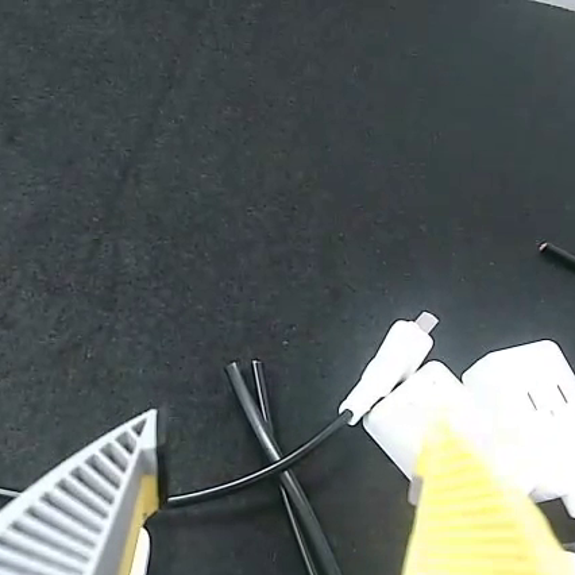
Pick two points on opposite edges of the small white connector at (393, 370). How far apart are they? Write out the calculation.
Actual size: about 1.2 cm
Endpoints: (373, 357), (404, 378)
Size in pixels = sqrt((404 - 373)^2 + (378 - 357)^2) = 37 px
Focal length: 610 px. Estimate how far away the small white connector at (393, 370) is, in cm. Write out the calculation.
Depth = focal length * actual size / size in pixels = 610 * 1.2 / 37 = 19.8 cm
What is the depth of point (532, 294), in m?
0.249
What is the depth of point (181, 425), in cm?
20.1
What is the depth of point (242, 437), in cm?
20.1
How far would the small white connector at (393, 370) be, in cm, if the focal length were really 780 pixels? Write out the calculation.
Depth = focal length * actual size / size in pixels = 780 * 1.2 / 37 = 25.3 cm
